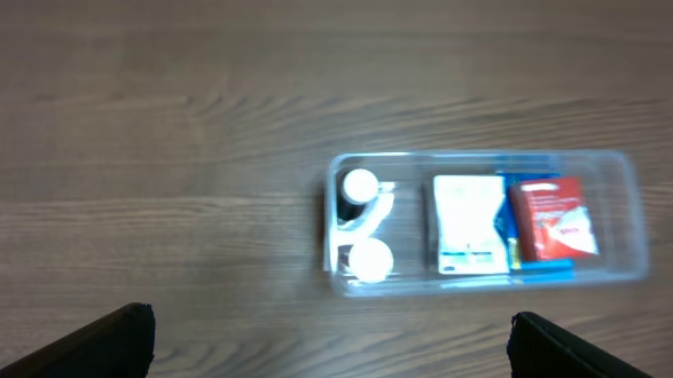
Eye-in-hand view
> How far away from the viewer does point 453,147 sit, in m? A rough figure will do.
0.47 m
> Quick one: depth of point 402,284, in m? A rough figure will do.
0.43 m
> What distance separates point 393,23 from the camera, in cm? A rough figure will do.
49 cm
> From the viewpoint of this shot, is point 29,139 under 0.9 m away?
Yes
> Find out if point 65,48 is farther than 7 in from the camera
Yes
